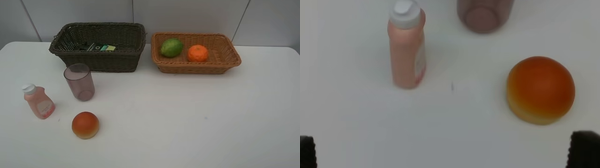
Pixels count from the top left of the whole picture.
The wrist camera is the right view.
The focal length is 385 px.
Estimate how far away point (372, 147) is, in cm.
37.7
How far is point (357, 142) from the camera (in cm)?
38.0
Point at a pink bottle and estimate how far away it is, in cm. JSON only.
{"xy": [407, 46], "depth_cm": 34.9}
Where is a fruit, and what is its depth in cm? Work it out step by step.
Location: (540, 90)
Edge pixels: (506, 90), (575, 90)
Span in the image = 575 − 506 = 69 px
Real span ≈ 6.5 cm
Distance = focal length × real span ÷ span in the image = 385 × 6.5 ÷ 69 = 36.3 cm
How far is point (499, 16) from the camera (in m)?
0.428
